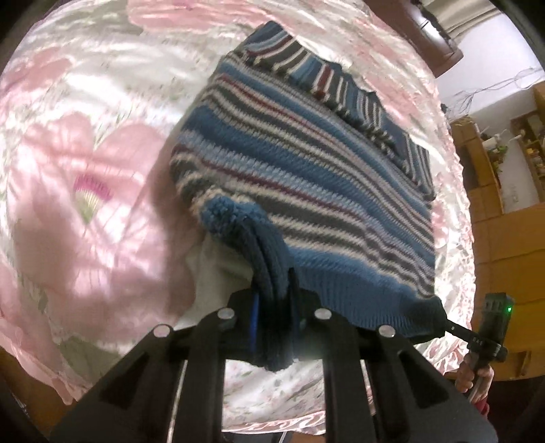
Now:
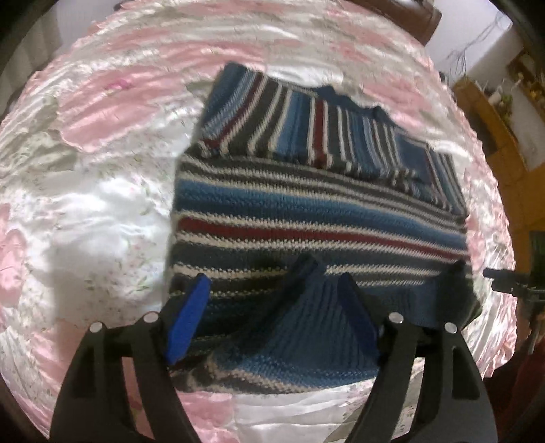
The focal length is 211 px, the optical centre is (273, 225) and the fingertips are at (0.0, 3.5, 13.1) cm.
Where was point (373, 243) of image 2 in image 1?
[347, 158]
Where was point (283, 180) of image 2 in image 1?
[292, 92]
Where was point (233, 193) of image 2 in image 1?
[257, 83]
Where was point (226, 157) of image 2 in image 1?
[256, 66]
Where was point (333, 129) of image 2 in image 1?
[334, 84]
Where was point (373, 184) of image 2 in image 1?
[356, 130]
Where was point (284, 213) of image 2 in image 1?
[289, 106]
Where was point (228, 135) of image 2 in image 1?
[262, 55]
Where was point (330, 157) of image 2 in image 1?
[327, 95]
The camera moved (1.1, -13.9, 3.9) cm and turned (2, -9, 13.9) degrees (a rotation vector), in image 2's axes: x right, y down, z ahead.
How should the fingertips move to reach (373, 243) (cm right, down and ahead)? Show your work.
Match in image 1: (347, 158)
Lens distortion: too large to triangulate
Estimated depth: about 22.8 cm
Right of the camera: about 11.8 cm
Down from the camera: about 2.2 cm
Offset = (right, down, depth) - fingertips = (11.8, 2.2, 22.8) - (0.0, 3.5, 13.1) = (11.8, -1.3, 9.7) cm
Would the fingertips close on that exact spot? no
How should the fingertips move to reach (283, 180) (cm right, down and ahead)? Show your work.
Match in image 1: (292, 92)
Lens distortion: too large to triangulate
Estimated depth: about 22.1 cm
Right of the camera = (x - centre x) * depth / focal length = (283 - 273) * 22.1 / 211 = 1.0 cm
Down from the camera = (y - centre y) * depth / focal length = (180 - 225) * 22.1 / 211 = -4.7 cm
Offset = (right, down, depth) - fingertips = (1.0, -4.7, 22.1) - (0.0, 3.5, 13.1) = (1.0, -8.2, 9.0) cm
Would the fingertips close on that exact spot? no
